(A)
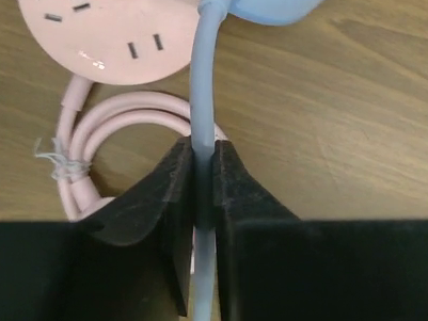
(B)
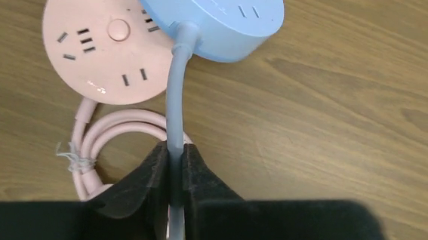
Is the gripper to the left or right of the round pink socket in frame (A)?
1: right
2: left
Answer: 1
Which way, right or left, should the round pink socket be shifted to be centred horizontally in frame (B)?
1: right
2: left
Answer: 1
